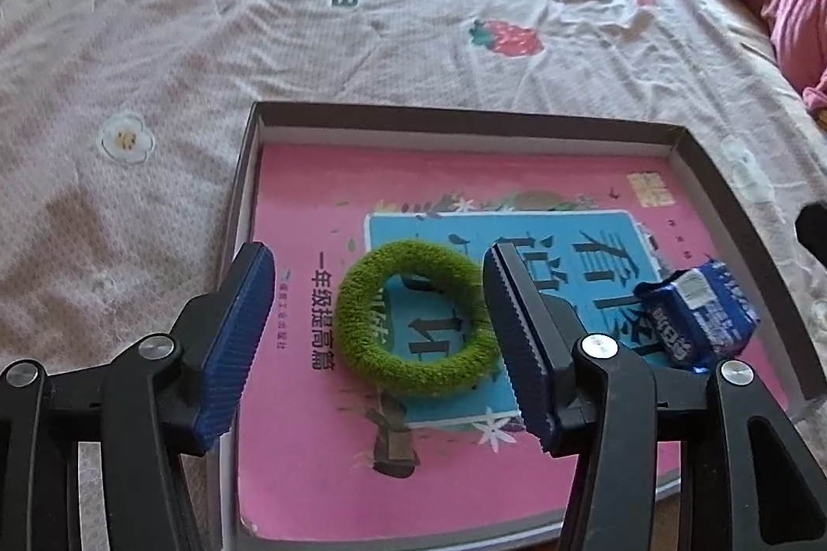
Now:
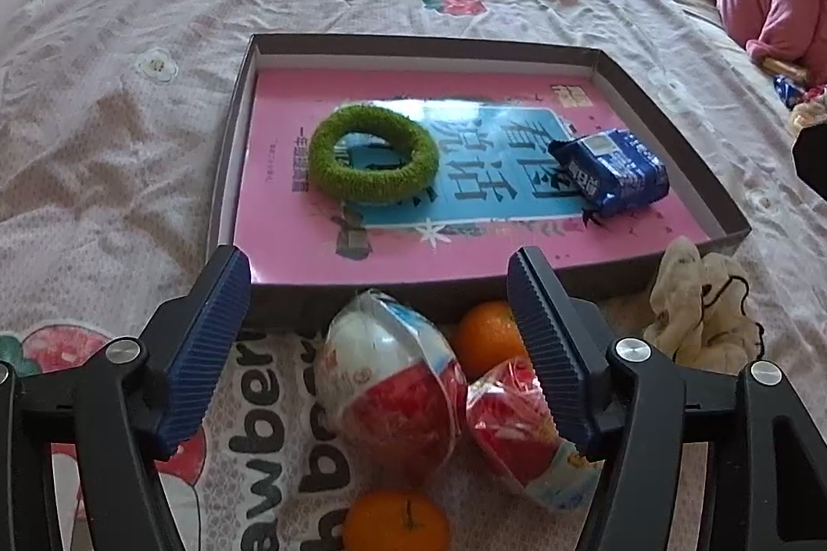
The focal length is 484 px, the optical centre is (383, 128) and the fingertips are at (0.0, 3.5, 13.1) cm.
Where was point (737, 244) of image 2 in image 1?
[813, 407]
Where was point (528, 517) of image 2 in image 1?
out of view
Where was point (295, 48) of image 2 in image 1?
[312, 120]
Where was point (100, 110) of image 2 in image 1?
[51, 218]
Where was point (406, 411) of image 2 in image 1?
out of view
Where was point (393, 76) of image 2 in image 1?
[438, 160]
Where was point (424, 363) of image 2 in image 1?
out of view
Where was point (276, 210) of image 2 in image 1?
[292, 398]
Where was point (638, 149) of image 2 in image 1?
[733, 295]
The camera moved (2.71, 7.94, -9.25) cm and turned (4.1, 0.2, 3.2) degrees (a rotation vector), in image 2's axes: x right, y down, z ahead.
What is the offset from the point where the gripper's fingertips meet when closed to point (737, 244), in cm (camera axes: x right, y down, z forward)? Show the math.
In image 1: (813, 407)
Lens distortion: too large to triangulate
Depth ≈ 23.1 cm
Right of the camera ≈ 21.7 cm
Down from the camera ≈ 7.1 cm
Offset = (right, down, depth) - fingertips = (21.7, 7.1, 23.1) - (0.0, 3.5, 13.1) = (21.7, 3.6, 10.0) cm
Between the fingers? no
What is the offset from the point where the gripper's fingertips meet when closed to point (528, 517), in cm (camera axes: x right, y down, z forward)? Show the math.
In image 1: out of view, so can't triangulate
Depth ≈ 14.0 cm
Right of the camera ≈ 5.8 cm
Down from the camera ≈ 15.5 cm
Offset = (right, down, depth) - fingertips = (5.8, 15.5, 14.0) - (0.0, 3.5, 13.1) = (5.8, 12.0, 0.9) cm
Between the fingers? no
